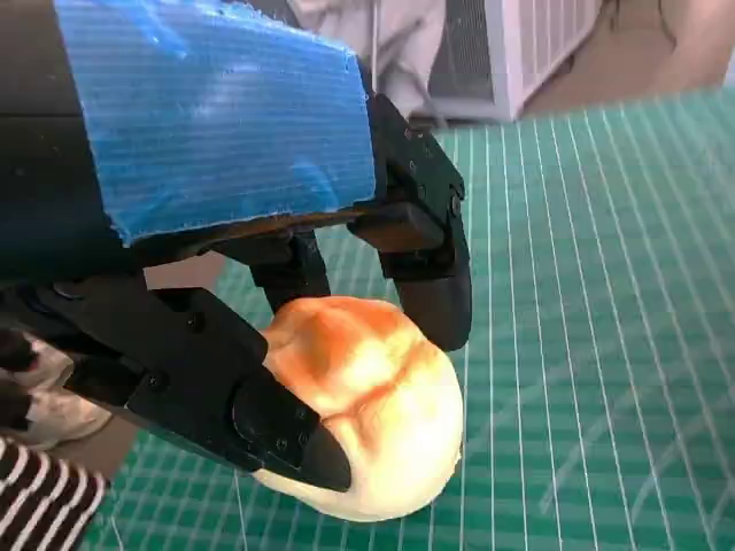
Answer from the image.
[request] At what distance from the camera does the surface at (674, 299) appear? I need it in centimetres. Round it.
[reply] 17
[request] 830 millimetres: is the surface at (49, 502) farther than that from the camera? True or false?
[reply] false
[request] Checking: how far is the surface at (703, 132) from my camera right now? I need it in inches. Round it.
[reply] 9
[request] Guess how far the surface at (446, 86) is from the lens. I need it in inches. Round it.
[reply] 62
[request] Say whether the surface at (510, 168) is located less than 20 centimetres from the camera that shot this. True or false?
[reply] false
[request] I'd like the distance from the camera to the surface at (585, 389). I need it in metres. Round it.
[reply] 0.16
